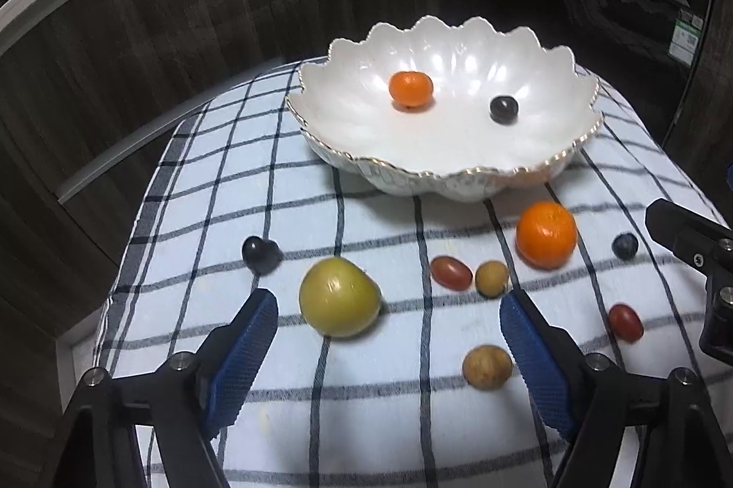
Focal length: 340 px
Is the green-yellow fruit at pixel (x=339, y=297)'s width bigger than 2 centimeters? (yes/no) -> yes
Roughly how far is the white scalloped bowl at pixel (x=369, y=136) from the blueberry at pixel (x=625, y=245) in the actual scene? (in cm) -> 24.8 centimeters
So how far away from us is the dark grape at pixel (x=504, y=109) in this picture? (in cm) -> 30.9 centimeters
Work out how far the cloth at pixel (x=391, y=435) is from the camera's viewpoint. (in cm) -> 15.6 centimeters
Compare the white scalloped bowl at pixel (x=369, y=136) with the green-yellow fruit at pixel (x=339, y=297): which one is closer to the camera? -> the green-yellow fruit
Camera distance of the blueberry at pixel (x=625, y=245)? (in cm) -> 20.7 centimeters
